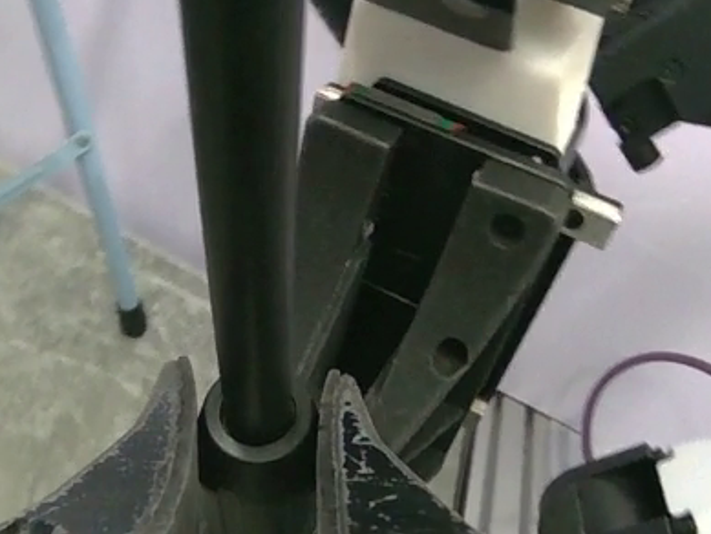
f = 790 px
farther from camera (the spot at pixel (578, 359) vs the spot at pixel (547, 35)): the spot at pixel (578, 359)
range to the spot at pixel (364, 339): 0.22 m
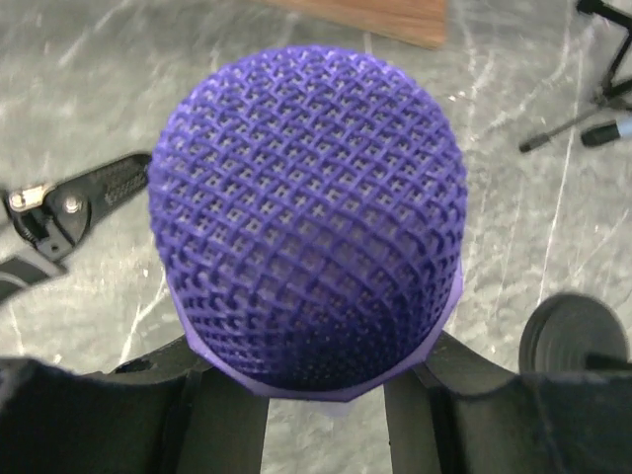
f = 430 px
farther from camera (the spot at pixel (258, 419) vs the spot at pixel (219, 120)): the spot at pixel (258, 419)
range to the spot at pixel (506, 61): 0.35 m
